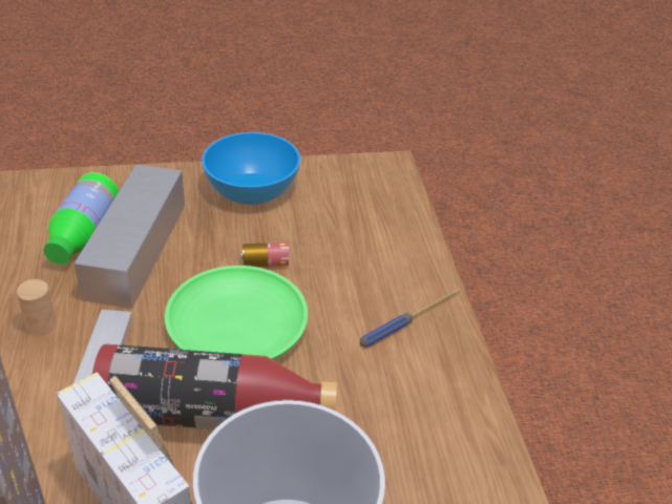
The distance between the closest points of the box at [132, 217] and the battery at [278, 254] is 9.2 centimetres.
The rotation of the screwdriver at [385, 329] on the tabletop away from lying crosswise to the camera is 39°.
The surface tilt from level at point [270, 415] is 89°.
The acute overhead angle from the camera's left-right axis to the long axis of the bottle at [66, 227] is 80°.
